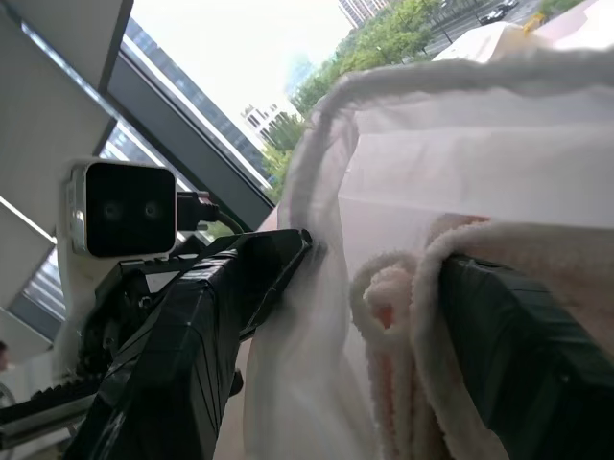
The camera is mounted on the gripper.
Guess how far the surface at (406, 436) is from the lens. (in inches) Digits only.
3.5

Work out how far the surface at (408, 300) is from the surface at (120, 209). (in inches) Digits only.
4.9

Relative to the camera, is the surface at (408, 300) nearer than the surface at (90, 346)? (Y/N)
Y

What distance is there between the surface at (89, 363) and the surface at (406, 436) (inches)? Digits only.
4.7

